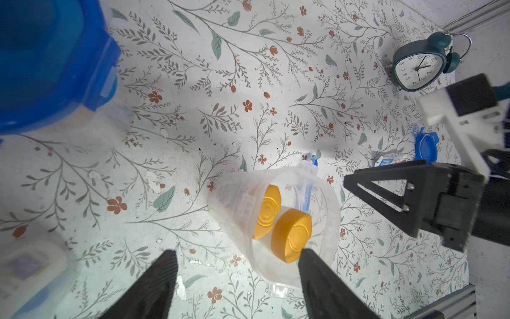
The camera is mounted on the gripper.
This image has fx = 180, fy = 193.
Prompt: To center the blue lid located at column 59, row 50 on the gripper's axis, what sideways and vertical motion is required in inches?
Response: 3.1 inches to the left, 3.6 inches up.

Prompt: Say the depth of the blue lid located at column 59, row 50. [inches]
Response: Approximately 3.0 inches.

